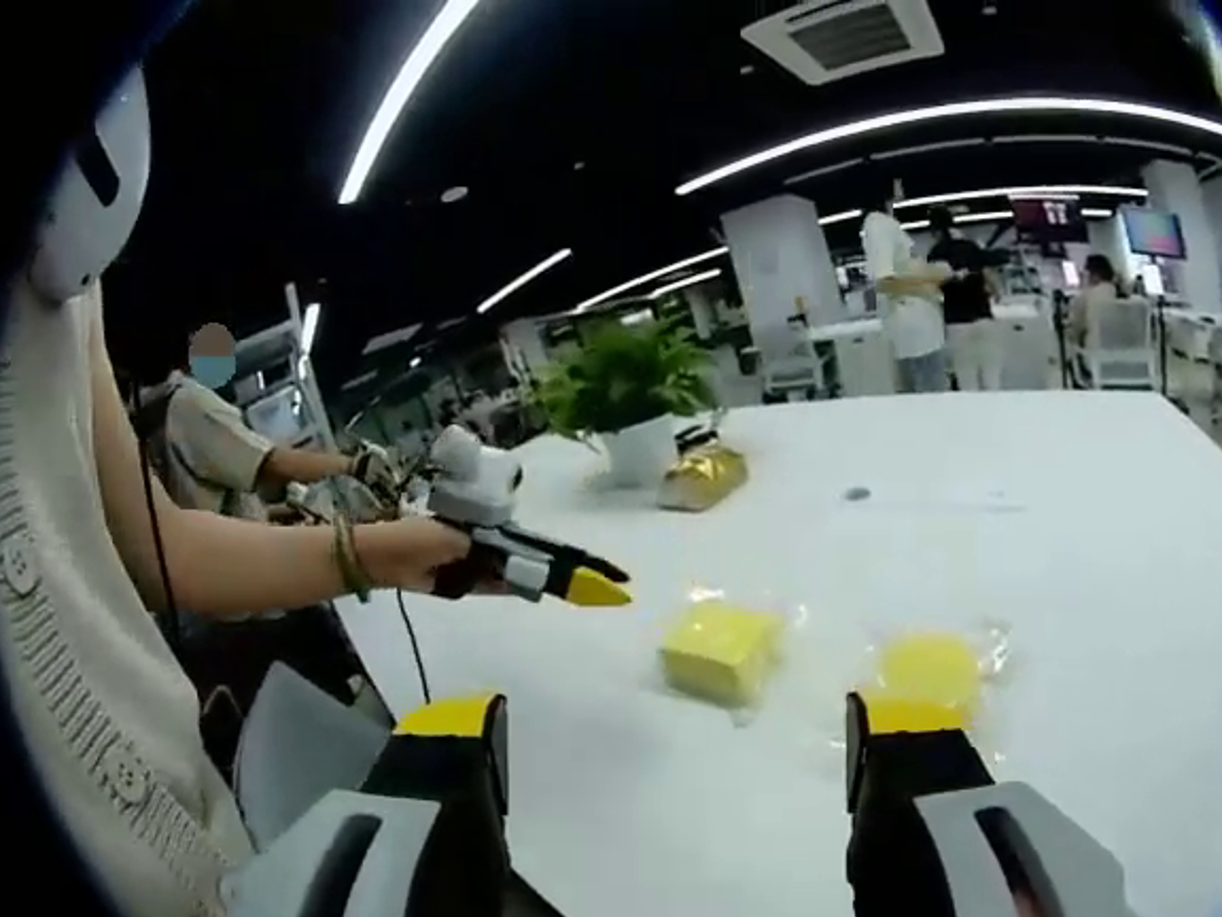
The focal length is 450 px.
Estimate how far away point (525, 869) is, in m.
0.223
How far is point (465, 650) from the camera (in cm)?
51.9
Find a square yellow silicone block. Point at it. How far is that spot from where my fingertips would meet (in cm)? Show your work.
Where the fingertips would meet: pixel (712, 686), depth ≈ 12.8 cm
Square yellow silicone block: pixel (722, 648), depth ≈ 34.9 cm
Ahead = object depth − fingertip depth = 34.9 − 12.8 = 22.1 cm
Right of the fingertips ≈ 2.7 cm
Down from the fingertips ≈ 6.2 cm
Distance = √(ahead² + right² + down²) = √(22.1² + 2.7² + 6.2²) = 23.1 cm
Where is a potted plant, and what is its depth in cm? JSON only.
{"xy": [614, 391], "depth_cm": 82.3}
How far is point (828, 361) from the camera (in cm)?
321.6
